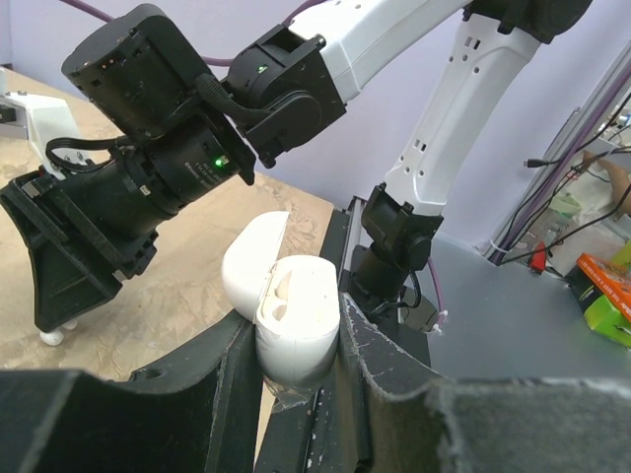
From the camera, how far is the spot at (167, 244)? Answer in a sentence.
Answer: The camera is separated from the spot at (167, 244) by 466 mm.
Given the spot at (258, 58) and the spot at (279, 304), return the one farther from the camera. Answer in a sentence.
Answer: Comparing how far the spot at (258, 58) and the spot at (279, 304) are from the camera, the farther is the spot at (258, 58).
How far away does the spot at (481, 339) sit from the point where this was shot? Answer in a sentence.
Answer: The camera sees the spot at (481, 339) at a depth of 527 mm.
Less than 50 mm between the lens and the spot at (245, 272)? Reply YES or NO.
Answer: NO.
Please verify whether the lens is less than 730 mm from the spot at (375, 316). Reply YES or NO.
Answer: YES.
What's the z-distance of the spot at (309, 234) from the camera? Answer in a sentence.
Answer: The spot at (309, 234) sits 609 mm from the camera.
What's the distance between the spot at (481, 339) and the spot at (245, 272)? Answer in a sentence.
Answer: Taking depth into account, the spot at (481, 339) and the spot at (245, 272) are 498 mm apart.
